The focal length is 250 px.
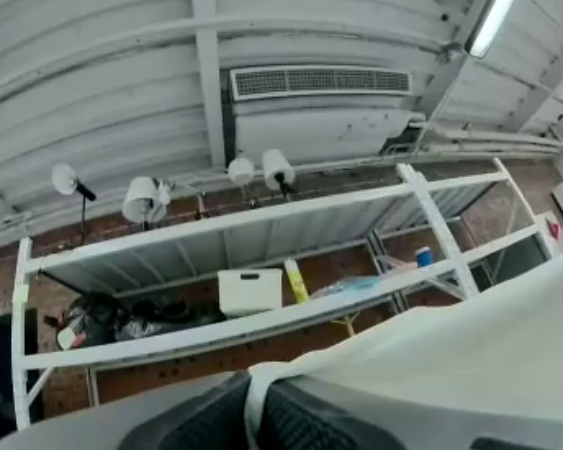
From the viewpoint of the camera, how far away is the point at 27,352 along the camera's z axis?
0.65m

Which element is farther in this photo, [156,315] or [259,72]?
[259,72]

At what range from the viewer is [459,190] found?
4.634ft

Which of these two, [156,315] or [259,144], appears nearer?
[156,315]

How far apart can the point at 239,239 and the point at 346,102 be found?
1183 millimetres

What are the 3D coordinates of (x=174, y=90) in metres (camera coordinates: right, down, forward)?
(-0.650, -0.868, 1.394)

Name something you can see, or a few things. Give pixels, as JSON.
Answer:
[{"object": "shirt", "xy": [462, 351]}]

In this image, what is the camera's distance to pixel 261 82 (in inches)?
51.03

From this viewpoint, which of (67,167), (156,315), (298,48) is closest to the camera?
(156,315)

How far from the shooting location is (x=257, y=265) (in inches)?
59.34

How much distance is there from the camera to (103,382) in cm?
103.3

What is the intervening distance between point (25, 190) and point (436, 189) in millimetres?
2943

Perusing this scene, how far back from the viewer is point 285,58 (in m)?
1.46

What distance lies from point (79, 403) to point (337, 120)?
2444 mm

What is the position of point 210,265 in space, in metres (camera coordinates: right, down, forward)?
(-0.406, 0.232, 1.357)

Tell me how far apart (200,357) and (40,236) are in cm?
161.4

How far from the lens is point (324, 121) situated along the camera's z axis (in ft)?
5.29

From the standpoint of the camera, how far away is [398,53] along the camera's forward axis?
1.61m
